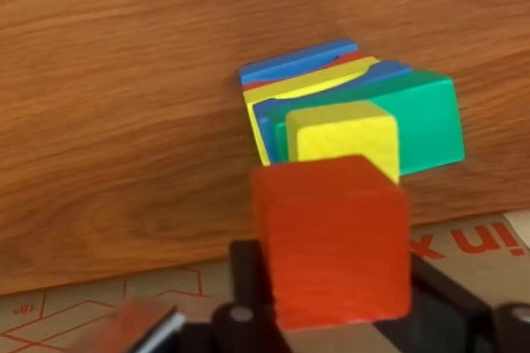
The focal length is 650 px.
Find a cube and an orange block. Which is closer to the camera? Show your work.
Cube: at (351, 127), depth ~ 19.8 cm
Orange block: at (332, 208), depth ~ 13.9 cm
Depths: 13.9 < 19.8
Answer: orange block
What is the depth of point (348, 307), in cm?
14.3
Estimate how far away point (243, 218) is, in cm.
39.2
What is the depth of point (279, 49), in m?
0.35
